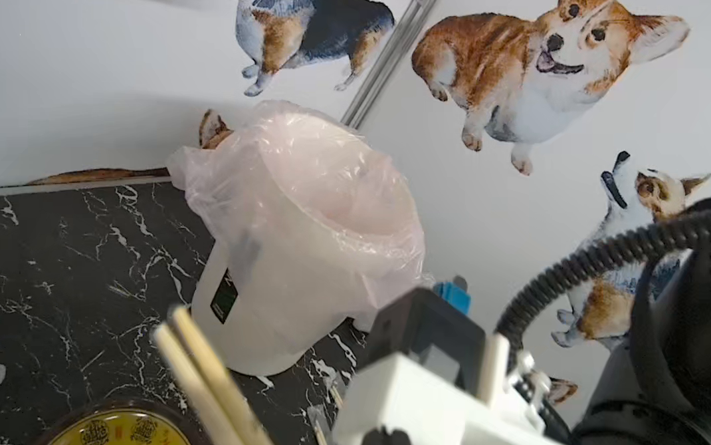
**Question:** Need depth of the spot at (15,276) from the camera. Use cm.
**Answer:** 48.6 centimetres.

**Question:** Check which of the spot at (269,157) and the spot at (596,94) is farther from the camera.
**Answer:** The spot at (596,94).

**Question:** what depth is the spot at (28,271) at
Use cm.
**Answer:** 49.6 centimetres.

**Question:** How do the spot at (130,197) and the spot at (442,102) compare, which is closer to the camera?
**Answer:** The spot at (130,197).

**Question:** What's the range from the camera to the spot at (20,420)? Use cm.
**Answer:** 40.7 centimetres.

